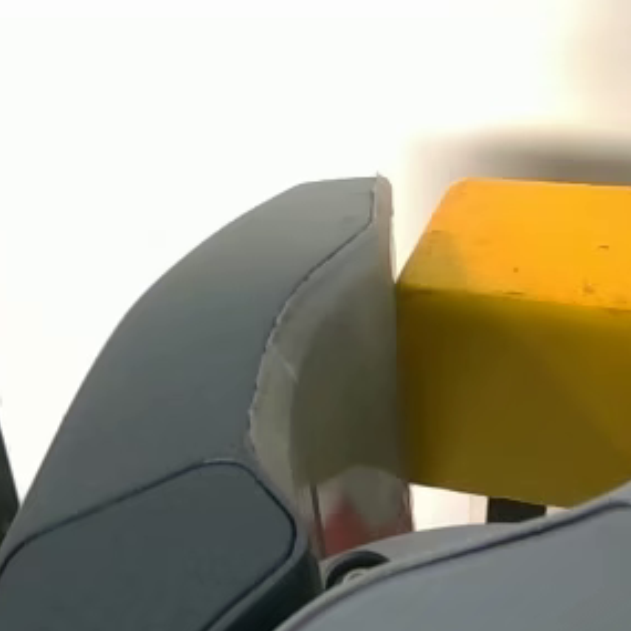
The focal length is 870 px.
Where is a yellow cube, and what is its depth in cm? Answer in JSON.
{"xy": [536, 333], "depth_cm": 12.1}
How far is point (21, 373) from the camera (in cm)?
28.6
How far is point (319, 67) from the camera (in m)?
0.22
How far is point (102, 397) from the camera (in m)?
0.09
